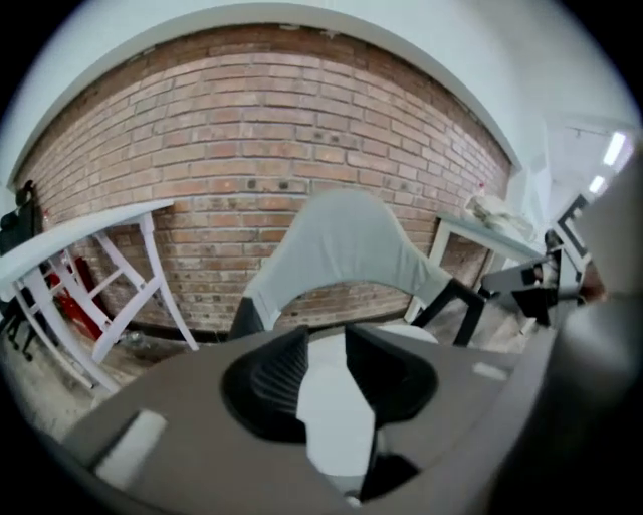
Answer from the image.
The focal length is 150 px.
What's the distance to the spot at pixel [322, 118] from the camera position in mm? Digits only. 415
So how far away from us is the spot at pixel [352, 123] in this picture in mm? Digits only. 442
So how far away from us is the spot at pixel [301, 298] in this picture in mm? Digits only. 697
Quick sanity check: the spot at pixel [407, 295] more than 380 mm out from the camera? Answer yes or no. yes
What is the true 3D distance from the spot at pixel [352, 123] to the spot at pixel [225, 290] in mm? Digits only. 834
